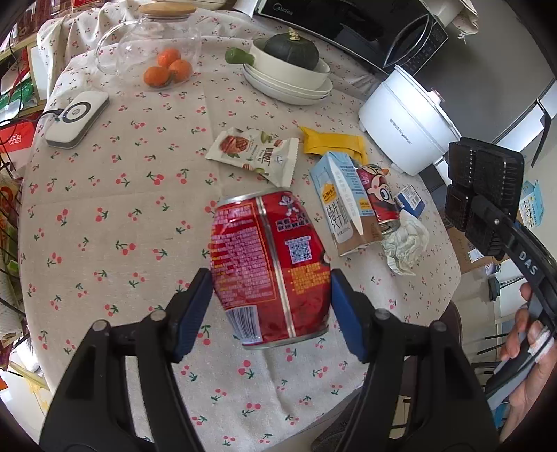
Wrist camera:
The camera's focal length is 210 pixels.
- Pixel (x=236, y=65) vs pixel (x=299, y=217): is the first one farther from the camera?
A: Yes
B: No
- A
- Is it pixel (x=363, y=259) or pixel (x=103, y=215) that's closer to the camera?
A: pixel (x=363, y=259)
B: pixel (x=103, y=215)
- B
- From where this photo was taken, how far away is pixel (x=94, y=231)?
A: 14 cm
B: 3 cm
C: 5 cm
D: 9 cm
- A
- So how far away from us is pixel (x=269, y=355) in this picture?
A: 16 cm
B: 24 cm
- A
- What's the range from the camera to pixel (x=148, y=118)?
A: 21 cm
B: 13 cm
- A
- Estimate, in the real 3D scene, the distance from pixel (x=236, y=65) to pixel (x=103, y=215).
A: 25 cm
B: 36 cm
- B
